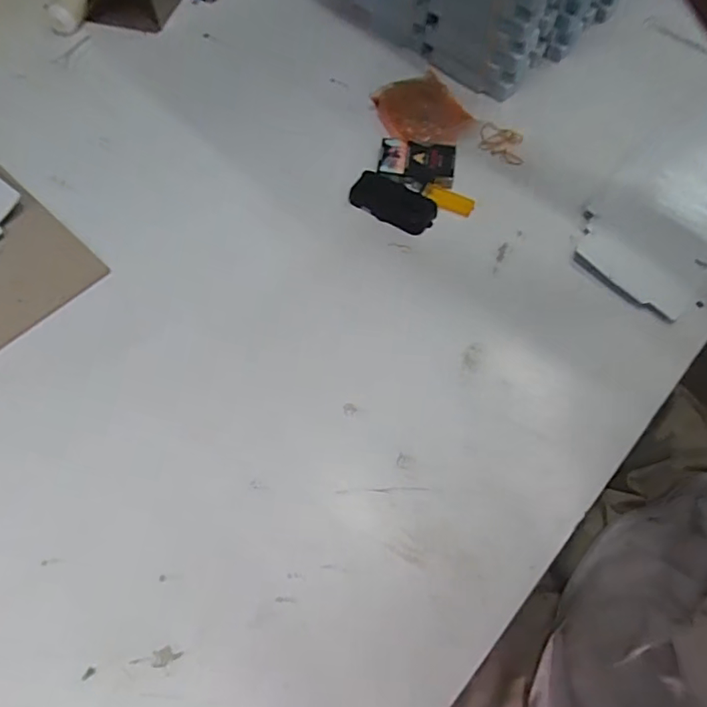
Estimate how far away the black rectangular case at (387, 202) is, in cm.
66.3
